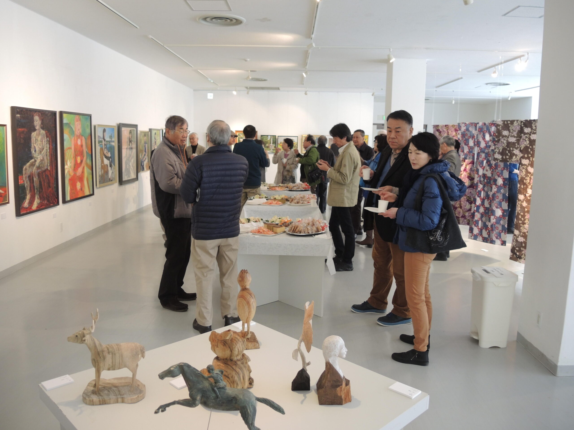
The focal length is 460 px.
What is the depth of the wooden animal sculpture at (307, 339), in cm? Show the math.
Opposite edges: (306, 302), (301, 390)
Real size ≈ 30.0 cm
Apparent size = √((306 - 301)² + (390 - 302)²) = 88 px
Distance = focal length × real size / apparent size = 460 × 30.0 / 88 = 156.8 cm
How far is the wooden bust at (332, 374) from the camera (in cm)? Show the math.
Opposite edges: (328, 336), (335, 404)
Real size ≈ 22.3 cm
Apparent size = √((335 - 328)² + (404 - 336)²) = 68 px
Distance = focal length × real size / apparent size = 460 × 22.3 / 68 = 150.9 cm
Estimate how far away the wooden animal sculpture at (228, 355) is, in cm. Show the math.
Opposite edges: (229, 329), (237, 388)
Real size ≈ 19.9 cm
Apparent size = √((237 - 229)² + (388 - 329)²) = 60 px
Distance = focal length × real size / apparent size = 460 × 19.9 / 60 = 152.6 cm
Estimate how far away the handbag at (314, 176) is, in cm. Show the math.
Opposite edges: (320, 169), (310, 186)
Real size ≈ 34.0 cm
Apparent size = √((320 - 310)² + (186 - 169)²) = 20 px
Distance = focal length × real size / apparent size = 460 × 34.0 / 20 = 782.0 cm
